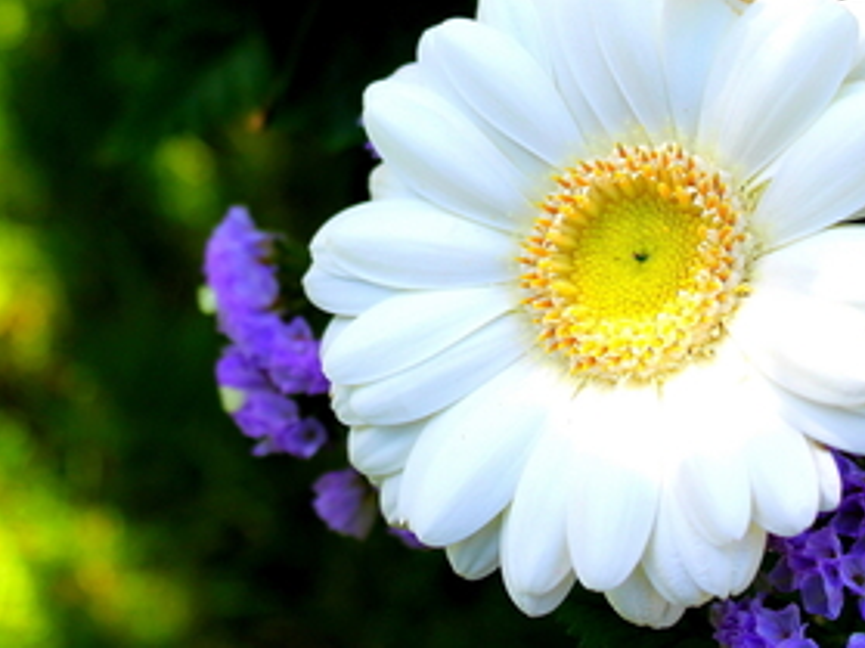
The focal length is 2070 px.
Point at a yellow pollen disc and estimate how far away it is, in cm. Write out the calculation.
Position in the image: (637, 265)
Edges: (581, 373), (689, 156)
Apparent span = sqrt((689 - 581)^2 + (373 - 156)^2) = 242 px
True span ≈ 3.4 cm
Distance = focal length * true span / apparent span = 2070 * 3.4 / 242 = 29.1 cm
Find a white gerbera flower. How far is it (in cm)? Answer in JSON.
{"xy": [637, 271], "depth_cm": 29.6}
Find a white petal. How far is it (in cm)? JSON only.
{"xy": [702, 17], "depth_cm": 27.4}
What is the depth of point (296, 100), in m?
0.355
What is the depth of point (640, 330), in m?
0.287
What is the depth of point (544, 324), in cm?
29.0
